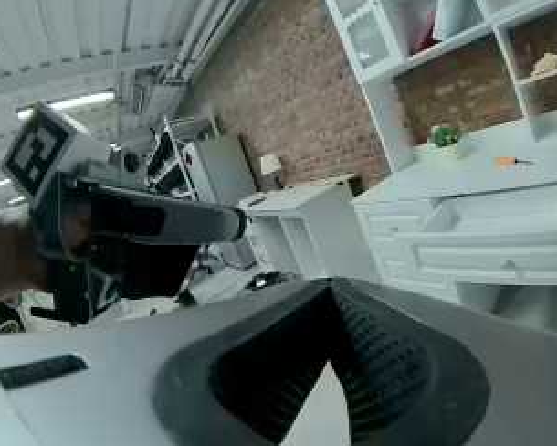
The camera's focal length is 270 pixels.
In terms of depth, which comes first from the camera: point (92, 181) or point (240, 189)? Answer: point (92, 181)
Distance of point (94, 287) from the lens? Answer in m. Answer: about 0.20 meters
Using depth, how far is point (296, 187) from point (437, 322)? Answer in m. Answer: about 2.36 meters
